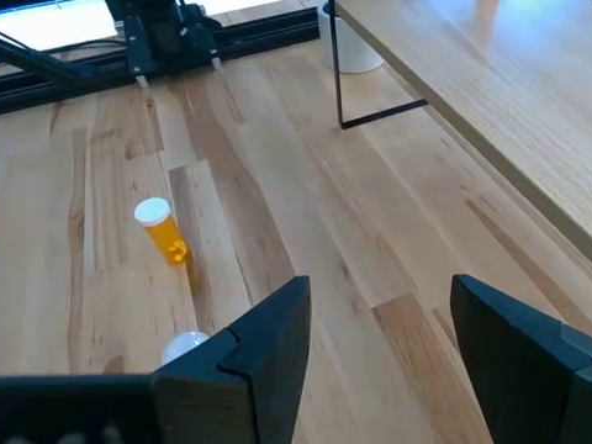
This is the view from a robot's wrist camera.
Query: Which way should the end effector shift to line up with the orange bottle, left or right?
Result: left
Query: How much farther forward along the gripper's axis is the orange bottle than the fingertips in inches? Round it.
Result: 8
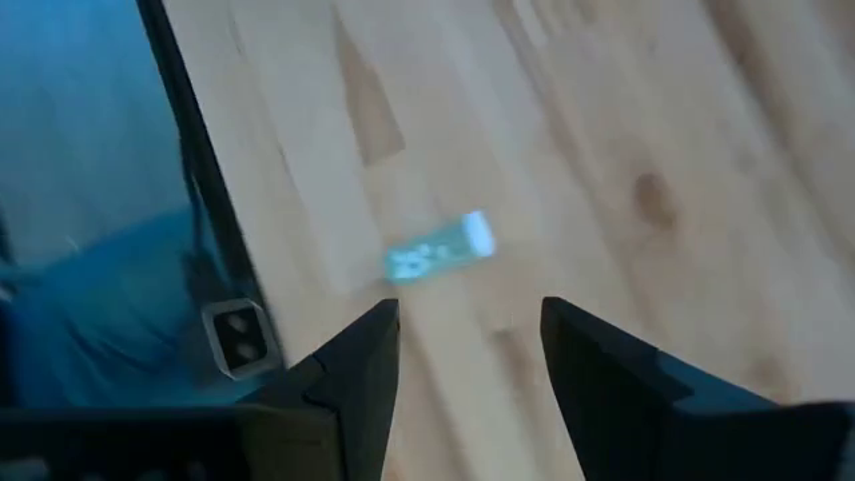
Query: How much farther forward along the gripper's axis is the bottle than the fingertips in inches? Round it.
Result: 5
